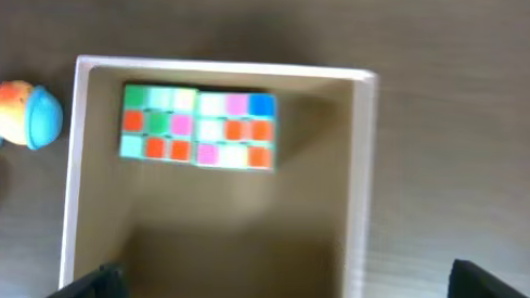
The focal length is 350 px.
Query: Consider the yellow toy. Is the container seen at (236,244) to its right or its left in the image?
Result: Right.
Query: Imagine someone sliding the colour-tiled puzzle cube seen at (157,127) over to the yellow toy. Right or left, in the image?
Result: Left.
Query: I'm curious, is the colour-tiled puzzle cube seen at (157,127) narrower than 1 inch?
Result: Nope.
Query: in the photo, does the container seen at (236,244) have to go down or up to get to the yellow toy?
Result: Up.
